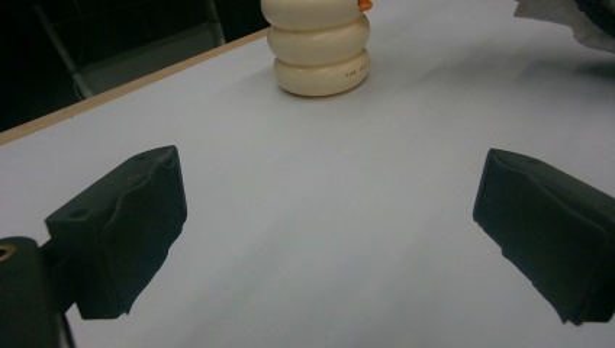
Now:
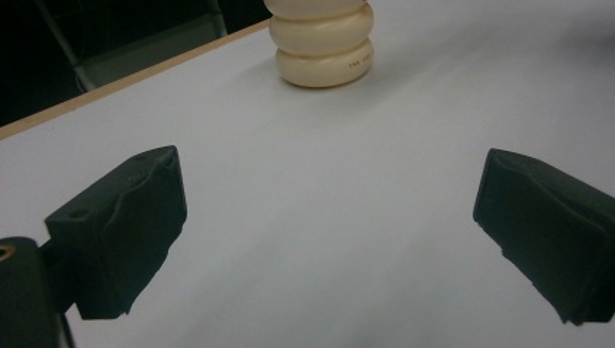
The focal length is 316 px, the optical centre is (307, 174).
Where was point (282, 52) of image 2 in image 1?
[279, 62]
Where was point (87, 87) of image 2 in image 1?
[85, 94]
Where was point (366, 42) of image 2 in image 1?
[362, 53]
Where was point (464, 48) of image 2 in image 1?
[459, 58]
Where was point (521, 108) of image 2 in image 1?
[515, 117]
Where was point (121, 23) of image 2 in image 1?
[119, 31]
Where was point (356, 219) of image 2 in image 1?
[352, 227]
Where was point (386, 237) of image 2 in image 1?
[383, 245]
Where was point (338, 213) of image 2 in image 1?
[335, 222]
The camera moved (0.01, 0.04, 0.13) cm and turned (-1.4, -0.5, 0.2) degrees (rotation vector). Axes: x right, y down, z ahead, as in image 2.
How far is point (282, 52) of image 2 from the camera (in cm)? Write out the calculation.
Match in image 1: (279, 62)
Lens distortion: small
Corrected for the turn = (279, 62) rotated by (1.4, 0.5, -0.2) degrees = (281, 53)
Disparity in x = 281 - 282 = -1 px, too small to triangulate
Depth ~ 31.6 cm
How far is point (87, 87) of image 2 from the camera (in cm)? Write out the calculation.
Match in image 1: (85, 94)
Lens distortion: small
Corrected for the turn = (85, 94) rotated by (1.4, 0.5, -0.2) degrees = (87, 87)
Disparity in x = 87 - 87 = 0 px, too small to triangulate
Depth ~ 145.6 cm
